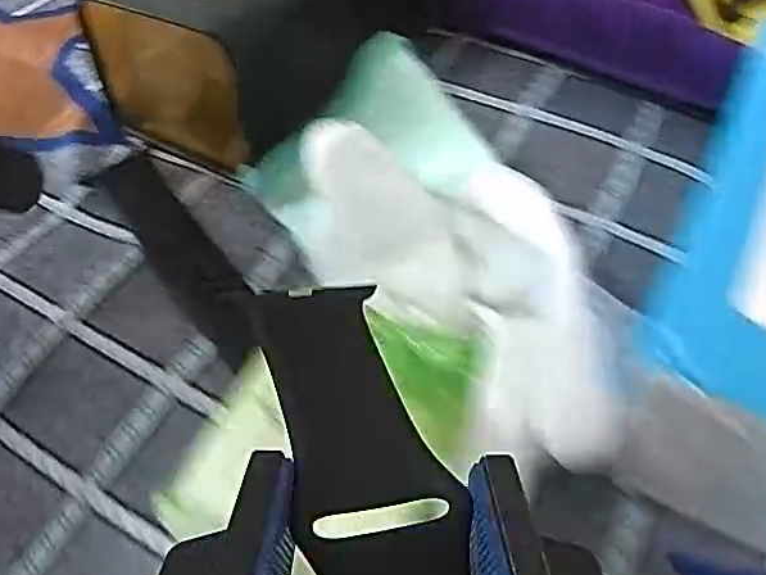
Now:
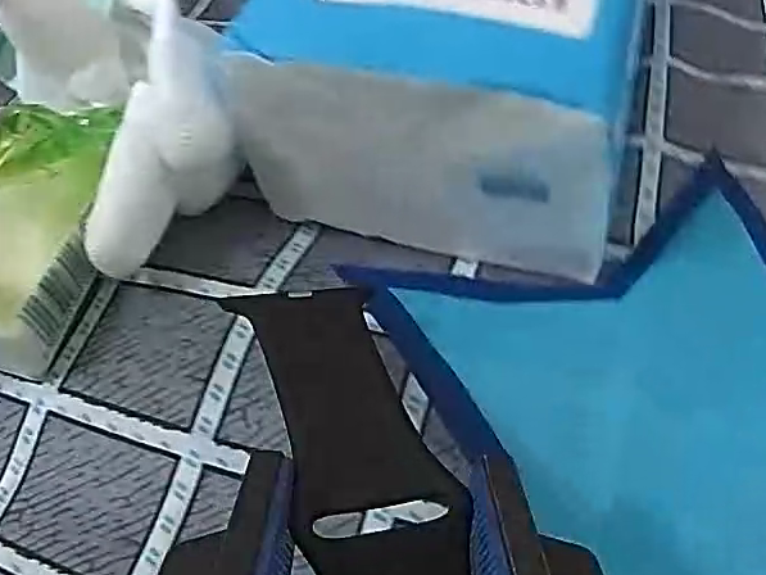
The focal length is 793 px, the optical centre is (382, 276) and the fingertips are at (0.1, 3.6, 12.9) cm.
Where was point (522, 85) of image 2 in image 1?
out of view
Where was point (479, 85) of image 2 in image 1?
out of view
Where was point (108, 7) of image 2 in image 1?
[441, 185]
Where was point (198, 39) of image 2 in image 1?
[610, 327]
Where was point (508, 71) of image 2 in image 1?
out of view
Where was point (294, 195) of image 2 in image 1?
[645, 478]
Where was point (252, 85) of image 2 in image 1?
[668, 403]
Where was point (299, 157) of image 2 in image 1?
[676, 461]
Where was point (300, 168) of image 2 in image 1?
[671, 468]
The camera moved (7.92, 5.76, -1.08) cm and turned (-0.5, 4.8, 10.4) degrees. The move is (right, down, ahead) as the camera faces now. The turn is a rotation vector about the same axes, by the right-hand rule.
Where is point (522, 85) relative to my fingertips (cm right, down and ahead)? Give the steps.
Same point in image 1: out of view, so can't triangulate
Depth ≈ 15.1 cm
Right of the camera = (x - centre x) × depth / focal length = (522 - 382) × 15.1 / 793 = 2.7 cm
Down from the camera = (y - centre y) × depth / focal length = (85 - 276) × 15.1 / 793 = -3.6 cm
Offset = (right, down, depth) - fingertips = (2.7, -3.6, 15.1) - (0.1, 3.6, 12.9) = (2.6, -7.2, 2.2) cm
Between the fingers? no
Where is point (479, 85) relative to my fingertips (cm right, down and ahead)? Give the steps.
Same point in image 1: out of view, so can't triangulate
Depth ≈ 15.3 cm
Right of the camera = (x - centre x) × depth / focal length = (479 - 382) × 15.3 / 793 = 1.9 cm
Down from the camera = (y - centre y) × depth / focal length = (85 - 276) × 15.3 / 793 = -3.7 cm
Offset = (right, down, depth) - fingertips = (1.9, -3.7, 15.3) - (0.1, 3.6, 12.9) = (1.8, -7.3, 2.4) cm
Between the fingers? no
